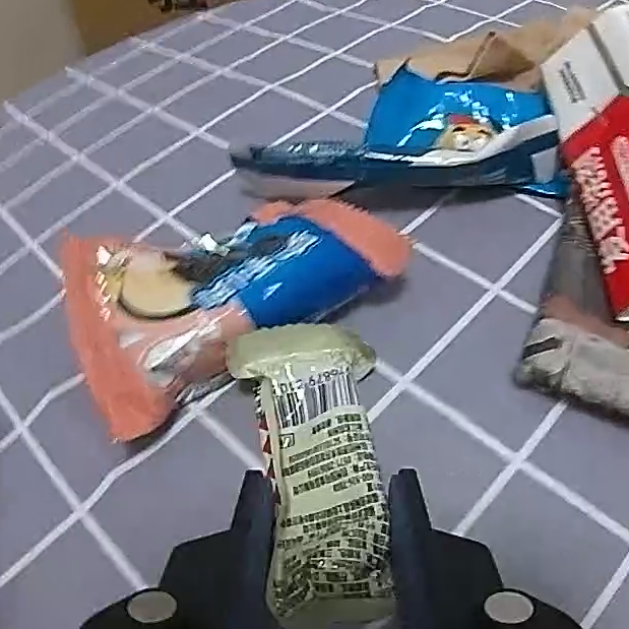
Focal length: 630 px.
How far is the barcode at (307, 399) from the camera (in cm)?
13.4
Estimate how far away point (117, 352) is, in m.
0.14
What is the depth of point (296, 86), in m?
0.24
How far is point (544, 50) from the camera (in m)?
0.22
